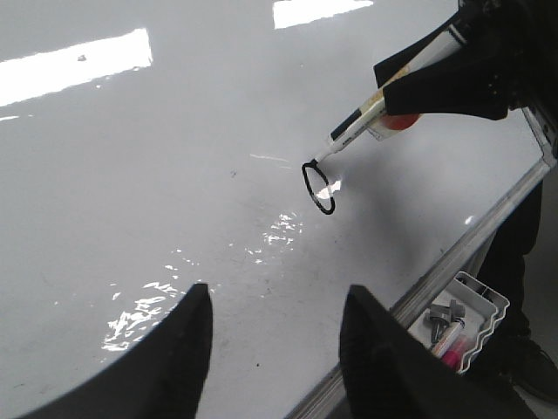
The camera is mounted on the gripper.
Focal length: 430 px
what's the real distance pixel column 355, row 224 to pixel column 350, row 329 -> approximately 236 mm
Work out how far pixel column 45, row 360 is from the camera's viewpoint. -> approximately 201 mm
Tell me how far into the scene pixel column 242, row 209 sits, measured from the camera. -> approximately 278 mm
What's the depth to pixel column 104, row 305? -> approximately 220 mm
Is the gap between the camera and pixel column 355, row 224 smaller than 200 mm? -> no
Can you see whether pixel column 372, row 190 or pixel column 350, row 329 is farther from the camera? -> pixel column 372, row 190
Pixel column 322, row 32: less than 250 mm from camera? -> no
